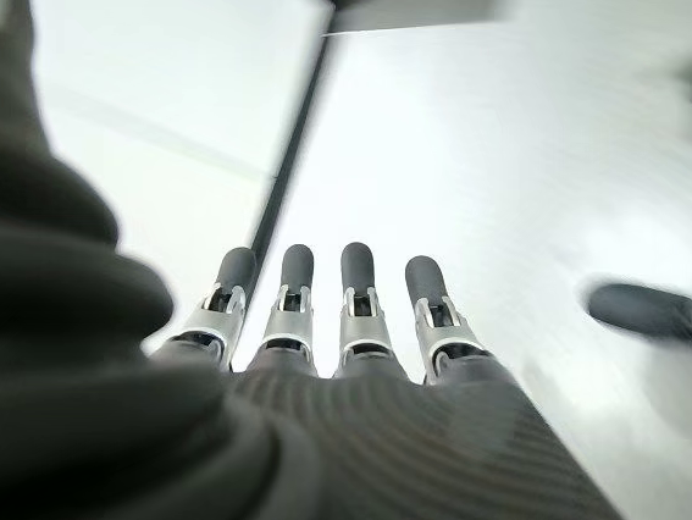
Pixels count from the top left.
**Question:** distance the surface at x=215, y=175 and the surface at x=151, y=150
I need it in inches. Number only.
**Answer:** 4.8

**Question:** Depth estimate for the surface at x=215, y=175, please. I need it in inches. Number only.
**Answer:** 26.6

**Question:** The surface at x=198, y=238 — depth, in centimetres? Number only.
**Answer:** 69.6

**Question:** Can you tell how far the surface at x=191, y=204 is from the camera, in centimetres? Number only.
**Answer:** 66.0

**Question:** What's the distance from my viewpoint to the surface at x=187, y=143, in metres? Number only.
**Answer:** 0.618

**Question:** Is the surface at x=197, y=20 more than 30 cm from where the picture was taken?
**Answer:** yes

